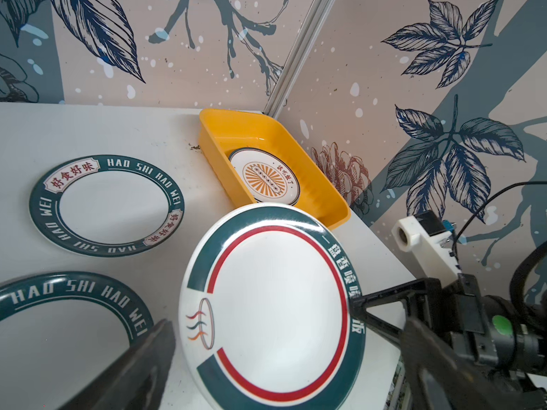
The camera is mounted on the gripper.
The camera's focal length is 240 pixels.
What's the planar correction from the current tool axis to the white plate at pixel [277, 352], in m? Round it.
left by 0.01, down by 0.12
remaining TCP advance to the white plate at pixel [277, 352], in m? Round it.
0.07
